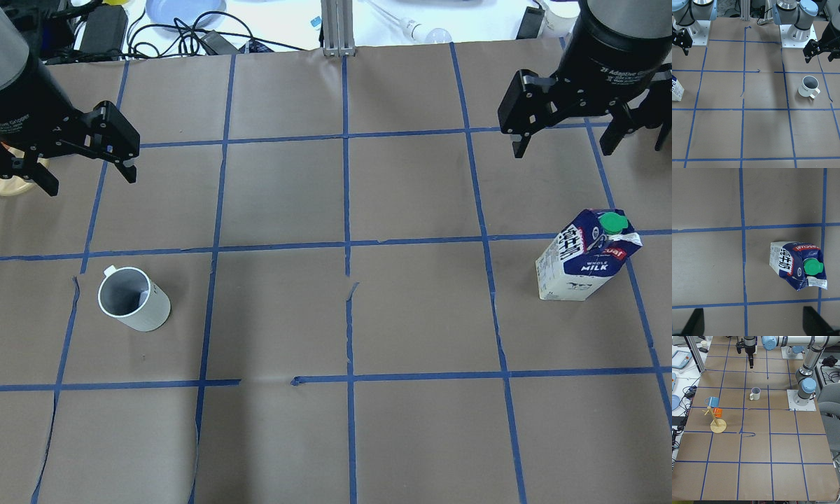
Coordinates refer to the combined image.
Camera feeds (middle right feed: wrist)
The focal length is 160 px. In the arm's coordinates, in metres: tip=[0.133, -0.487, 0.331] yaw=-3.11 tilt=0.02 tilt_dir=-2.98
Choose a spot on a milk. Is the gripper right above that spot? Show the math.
Milk: at (796, 264)
Going straight down, the gripper lands at: (742, 259)
Error right in the picture ≈ 0.105 m
Error up in the picture ≈ 0.012 m (as if seen from straight overhead; perspective puts the point's pixel below the landing spot)
Picture right, in the arm's axes = (cos(yaw), sin(yaw)) = (cos(-3.11), sin(-3.11)) = (-1.000, -0.032)
Picture up, in the arm's axes = (-sin(yaw), cos(yaw)) = (0.032, -1.000)
Move = error right × picture right + error up × picture up = 0.105 × (-1.000, -0.032) + 0.012 × (0.032, -1.000) = (-0.105, -0.015) m
Target = tip + move = (0.133, -0.487) + (-0.105, -0.015) = (0.028, -0.502) m
Length of the move = √((-0.105)² + (-0.015)²) = 0.106 m
Lined up (within 0.02 m)? 0.106 ≥ 0.02, so no
